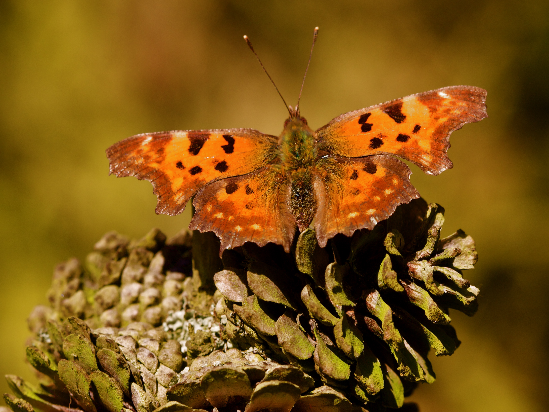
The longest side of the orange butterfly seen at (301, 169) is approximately 49 mm.
